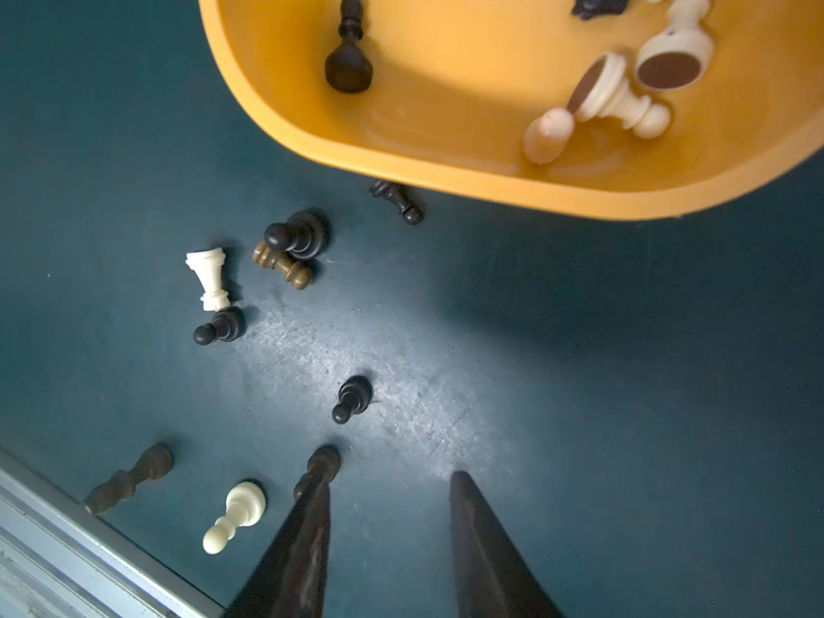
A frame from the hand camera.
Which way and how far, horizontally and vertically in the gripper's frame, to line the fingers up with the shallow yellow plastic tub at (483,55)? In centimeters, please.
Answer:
4.2 cm right and 10.5 cm up.
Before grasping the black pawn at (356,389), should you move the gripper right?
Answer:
No.
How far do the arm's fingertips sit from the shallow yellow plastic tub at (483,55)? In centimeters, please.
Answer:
~15.7 cm.
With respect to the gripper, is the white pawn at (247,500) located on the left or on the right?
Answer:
Left.
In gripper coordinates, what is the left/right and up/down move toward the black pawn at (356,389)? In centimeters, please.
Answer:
1.1 cm left and 2.8 cm down.
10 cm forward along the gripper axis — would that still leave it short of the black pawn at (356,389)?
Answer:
No.
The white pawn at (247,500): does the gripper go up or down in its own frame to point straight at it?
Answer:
Down.
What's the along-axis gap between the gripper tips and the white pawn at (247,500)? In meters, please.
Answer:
~0.065 m.
